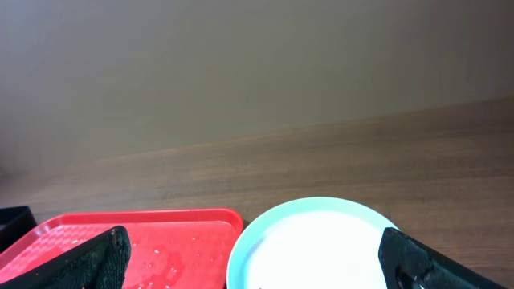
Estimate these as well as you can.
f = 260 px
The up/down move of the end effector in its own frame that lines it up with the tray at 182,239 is 21 centimeters down.
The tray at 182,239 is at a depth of 37 centimeters.
